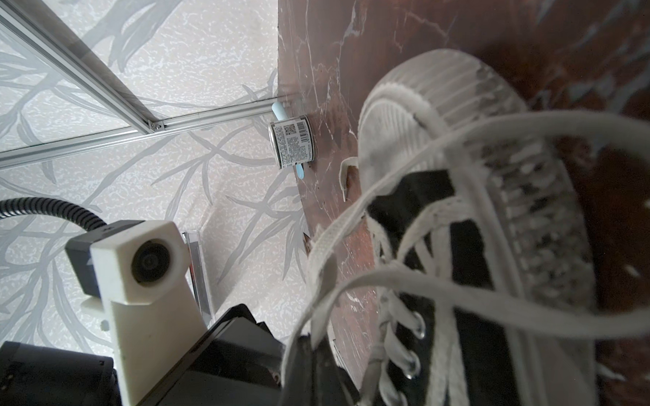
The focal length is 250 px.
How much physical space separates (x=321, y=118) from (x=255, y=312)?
2.066ft

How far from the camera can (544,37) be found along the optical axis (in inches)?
3.14

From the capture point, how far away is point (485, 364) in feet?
0.229

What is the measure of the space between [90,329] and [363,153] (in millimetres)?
952

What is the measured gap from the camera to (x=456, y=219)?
0.075 metres

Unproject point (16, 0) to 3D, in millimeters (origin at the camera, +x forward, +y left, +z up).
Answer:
(326, 441, 272)

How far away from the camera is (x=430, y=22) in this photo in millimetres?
119

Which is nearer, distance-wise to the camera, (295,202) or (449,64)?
(449,64)

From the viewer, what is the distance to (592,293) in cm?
7.1

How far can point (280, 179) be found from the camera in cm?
79.1

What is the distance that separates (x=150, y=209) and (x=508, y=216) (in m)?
0.867

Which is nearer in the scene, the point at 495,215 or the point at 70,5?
the point at 495,215

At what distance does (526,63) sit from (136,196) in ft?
2.922

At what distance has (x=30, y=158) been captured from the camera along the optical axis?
643mm

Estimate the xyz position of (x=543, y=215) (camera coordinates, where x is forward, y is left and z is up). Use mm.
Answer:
(67, -56, -3)

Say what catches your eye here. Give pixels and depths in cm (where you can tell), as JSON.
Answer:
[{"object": "lace", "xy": [322, 250]}, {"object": "toe cap", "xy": [441, 98], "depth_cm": 8.0}]

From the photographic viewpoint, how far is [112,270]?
10.1 cm
